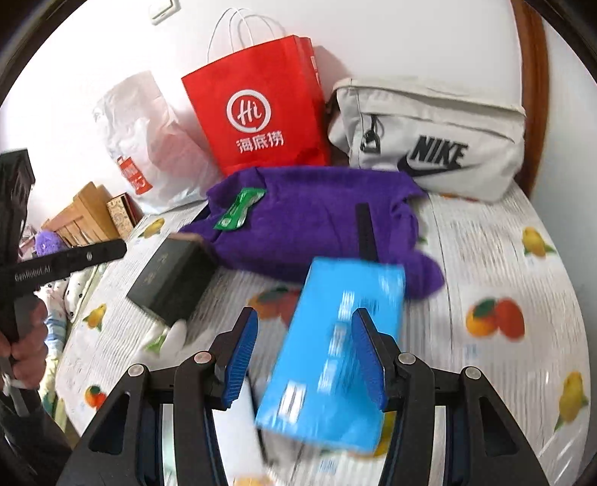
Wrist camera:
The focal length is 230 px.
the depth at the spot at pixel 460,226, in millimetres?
The spot at pixel 460,226 sits about 276 mm away.

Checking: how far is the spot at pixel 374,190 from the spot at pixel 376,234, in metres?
Roughly 0.094 m in a straight line.

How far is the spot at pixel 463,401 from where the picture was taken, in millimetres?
Approximately 48 mm.

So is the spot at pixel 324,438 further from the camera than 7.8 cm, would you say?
Yes

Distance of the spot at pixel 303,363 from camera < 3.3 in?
No

